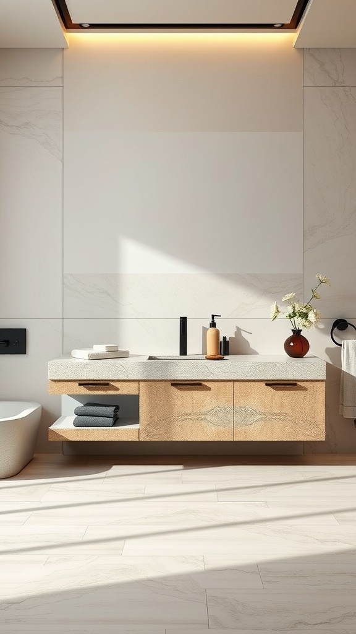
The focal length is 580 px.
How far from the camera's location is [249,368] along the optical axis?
3373 mm

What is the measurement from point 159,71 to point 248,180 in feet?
3.00

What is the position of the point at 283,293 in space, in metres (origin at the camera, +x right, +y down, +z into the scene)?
(0.70, -0.15, 3.82)

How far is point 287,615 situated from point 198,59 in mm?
3265

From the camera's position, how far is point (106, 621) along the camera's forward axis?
73.3 inches

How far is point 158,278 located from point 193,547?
1857 mm

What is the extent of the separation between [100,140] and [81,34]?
0.69 m

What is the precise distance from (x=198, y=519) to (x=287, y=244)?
1890 millimetres

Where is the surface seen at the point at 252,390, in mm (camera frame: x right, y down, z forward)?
(433, 426, 3379)

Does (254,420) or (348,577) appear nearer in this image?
(348,577)

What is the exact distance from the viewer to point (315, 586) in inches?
81.7

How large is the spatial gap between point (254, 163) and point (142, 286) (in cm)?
109

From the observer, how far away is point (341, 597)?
2.00 metres

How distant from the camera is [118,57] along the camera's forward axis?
3785 millimetres

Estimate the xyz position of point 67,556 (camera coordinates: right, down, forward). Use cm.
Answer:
(-44, 96, 232)

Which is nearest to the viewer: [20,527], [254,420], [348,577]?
[348,577]

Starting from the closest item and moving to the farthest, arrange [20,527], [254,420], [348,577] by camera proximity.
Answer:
[348,577]
[20,527]
[254,420]

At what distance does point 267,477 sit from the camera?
11.0 ft

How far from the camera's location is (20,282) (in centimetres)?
382

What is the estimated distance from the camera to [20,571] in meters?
2.19

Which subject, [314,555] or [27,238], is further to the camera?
[27,238]

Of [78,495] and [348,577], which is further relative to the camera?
[78,495]

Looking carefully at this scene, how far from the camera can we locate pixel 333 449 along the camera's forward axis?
12.6 feet
